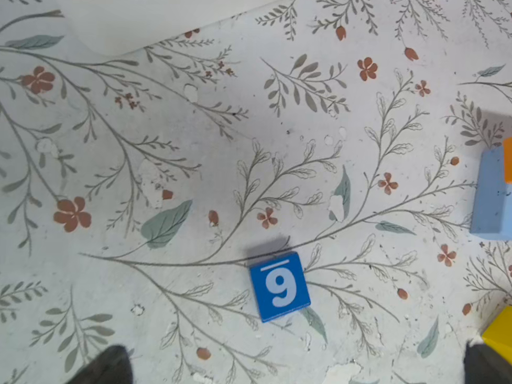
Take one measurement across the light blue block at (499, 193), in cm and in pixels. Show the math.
Physical size ≈ 4.9 cm
Edges: (493, 240), (504, 165)
Apparent size = √((504 − 493)² + (240 − 165)²) = 76 px
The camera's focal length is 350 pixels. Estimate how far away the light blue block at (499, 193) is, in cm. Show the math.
Depth = focal length × physical size ÷ apparent size = 350 × 4.9 ÷ 76 = 22.6 cm
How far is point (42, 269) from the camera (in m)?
0.190
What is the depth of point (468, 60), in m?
0.281
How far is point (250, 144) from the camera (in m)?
0.228
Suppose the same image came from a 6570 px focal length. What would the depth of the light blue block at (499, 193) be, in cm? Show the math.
Depth = focal length × physical size ÷ apparent size = 6570 × 4.9 ÷ 76 = 423.6 cm
